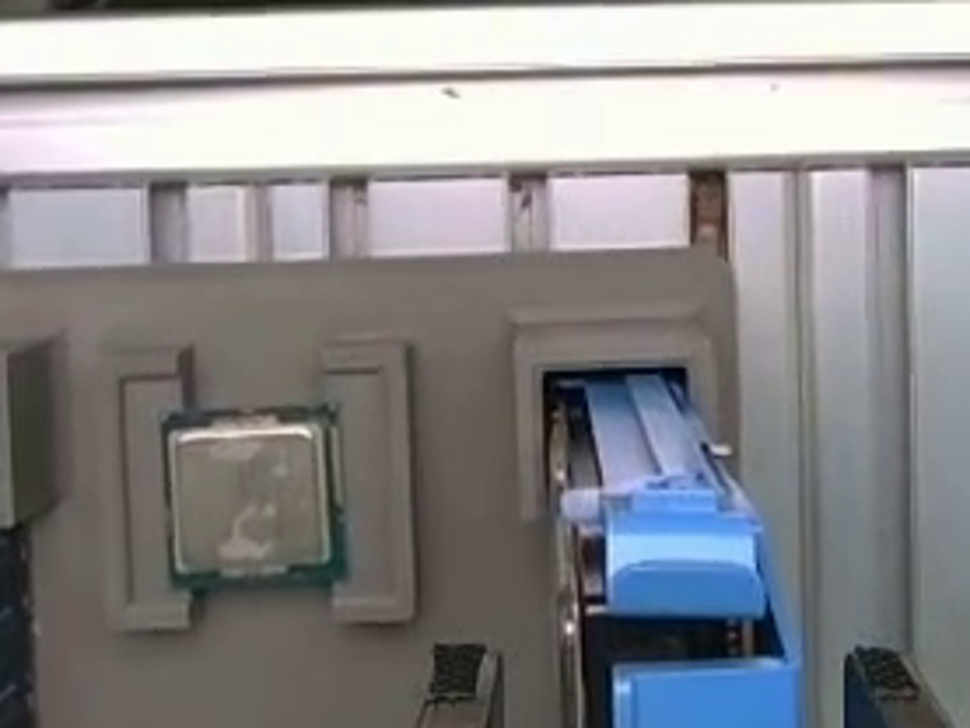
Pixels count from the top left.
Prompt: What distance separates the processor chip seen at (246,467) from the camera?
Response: about 0.288 m

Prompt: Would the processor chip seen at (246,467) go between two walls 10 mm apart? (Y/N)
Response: N

